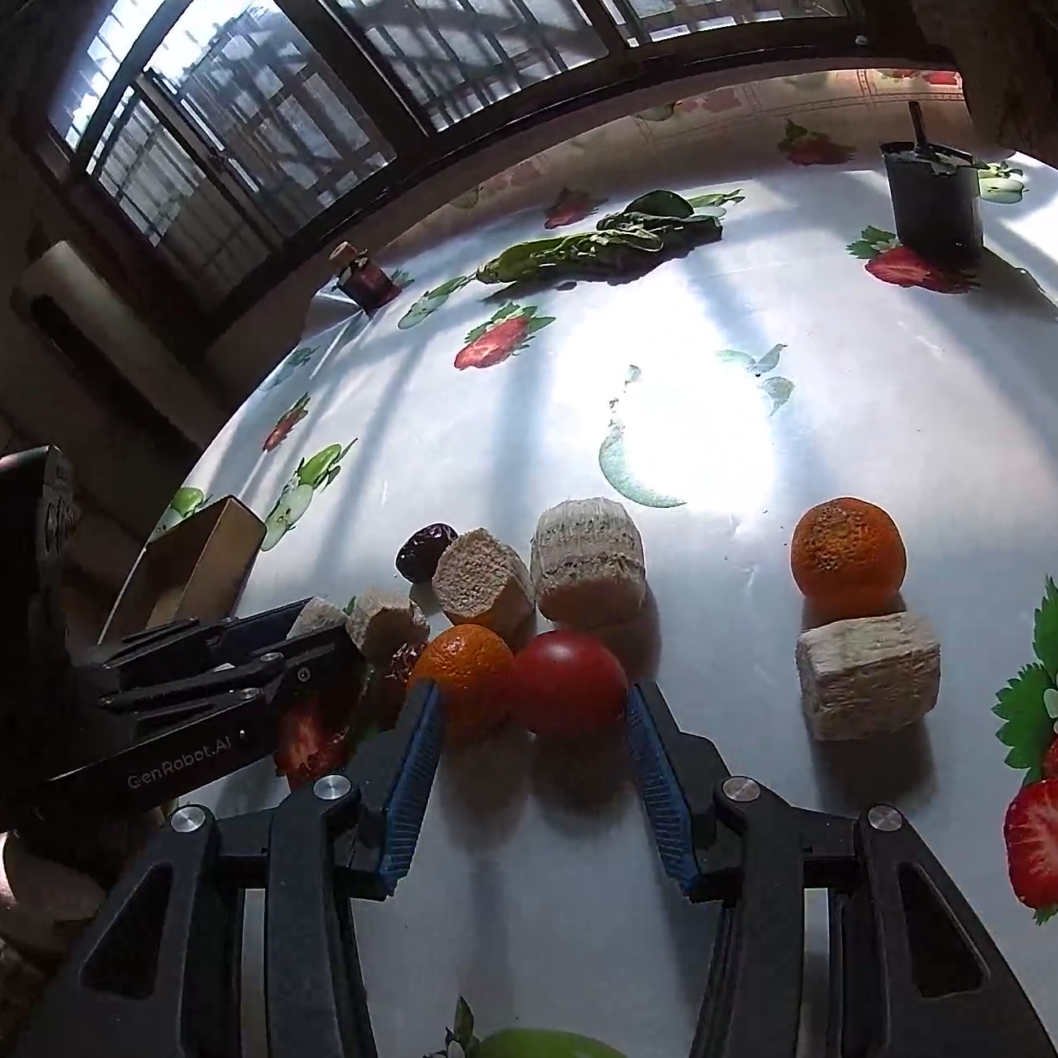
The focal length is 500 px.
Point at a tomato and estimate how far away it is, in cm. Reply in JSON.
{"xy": [568, 684], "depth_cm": 11.6}
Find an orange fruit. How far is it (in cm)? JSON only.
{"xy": [848, 552], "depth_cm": 9.9}
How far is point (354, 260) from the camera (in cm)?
53.8
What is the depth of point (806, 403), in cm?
15.9
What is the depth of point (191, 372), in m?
1.60
